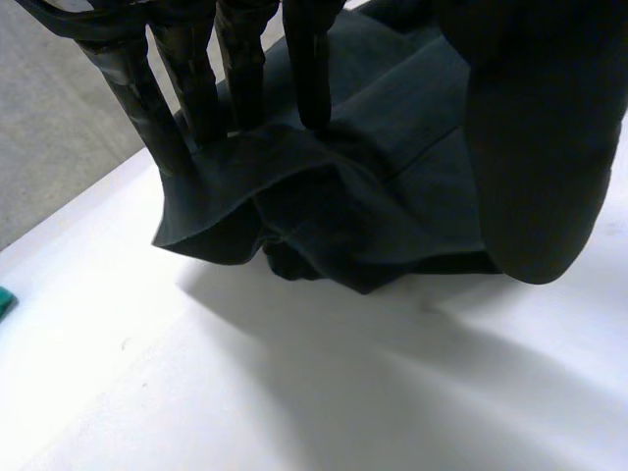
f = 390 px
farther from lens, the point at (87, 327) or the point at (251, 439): The point at (87, 327)
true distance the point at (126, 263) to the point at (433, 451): 12 inches
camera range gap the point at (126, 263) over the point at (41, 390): 3 inches
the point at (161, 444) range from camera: 8 inches
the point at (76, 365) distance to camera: 10 inches
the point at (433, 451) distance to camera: 6 inches
